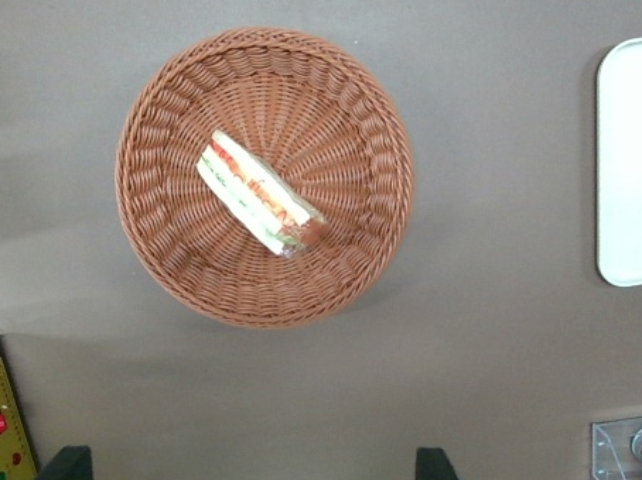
1. What is the distance between the camera and point (427, 479)?
approximately 0.13 metres
2. Point (625, 465) — depth?
approximately 0.70 metres
3. What's the z-distance of point (512, 362) from the camera?
approximately 0.66 metres
